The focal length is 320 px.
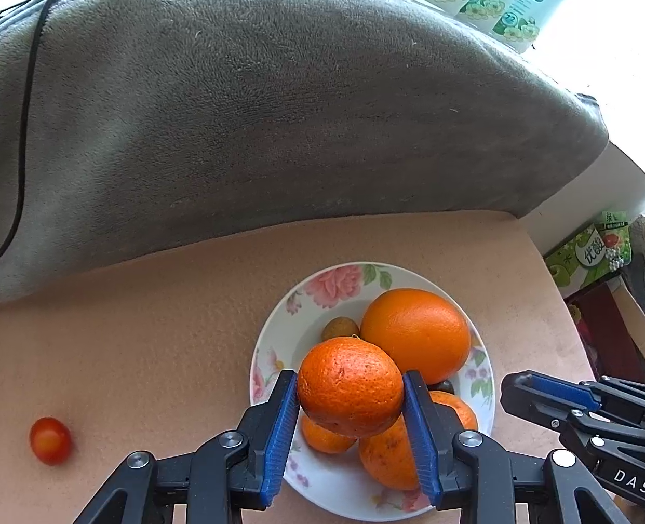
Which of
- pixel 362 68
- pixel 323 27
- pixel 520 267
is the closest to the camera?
pixel 323 27

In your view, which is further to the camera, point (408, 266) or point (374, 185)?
point (408, 266)

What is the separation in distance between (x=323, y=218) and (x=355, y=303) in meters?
0.077

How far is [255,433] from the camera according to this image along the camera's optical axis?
0.244 feet

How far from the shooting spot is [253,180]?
0.178 meters

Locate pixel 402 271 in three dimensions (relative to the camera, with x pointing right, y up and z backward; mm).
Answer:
(60, -7, -235)

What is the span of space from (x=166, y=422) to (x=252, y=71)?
19.7 cm

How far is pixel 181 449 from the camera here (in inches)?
6.26

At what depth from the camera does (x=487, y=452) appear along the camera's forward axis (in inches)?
2.32

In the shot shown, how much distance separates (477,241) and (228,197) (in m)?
0.258

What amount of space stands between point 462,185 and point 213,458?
0.937ft

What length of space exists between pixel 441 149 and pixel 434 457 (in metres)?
0.209

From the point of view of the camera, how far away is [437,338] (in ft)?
0.584

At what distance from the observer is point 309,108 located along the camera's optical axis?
14.8cm

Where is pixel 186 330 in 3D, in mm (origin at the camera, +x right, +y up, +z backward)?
(-92, -44, -198)

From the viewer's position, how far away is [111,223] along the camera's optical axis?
14.7 cm

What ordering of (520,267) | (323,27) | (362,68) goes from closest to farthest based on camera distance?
1. (323,27)
2. (362,68)
3. (520,267)

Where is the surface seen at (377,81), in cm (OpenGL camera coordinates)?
(2.6, 9.5, -14.6)

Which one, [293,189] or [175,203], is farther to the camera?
[293,189]

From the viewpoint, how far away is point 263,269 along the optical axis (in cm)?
23.4

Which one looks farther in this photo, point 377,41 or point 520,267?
point 520,267

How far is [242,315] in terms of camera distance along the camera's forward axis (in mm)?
214

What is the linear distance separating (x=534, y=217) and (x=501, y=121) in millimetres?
315
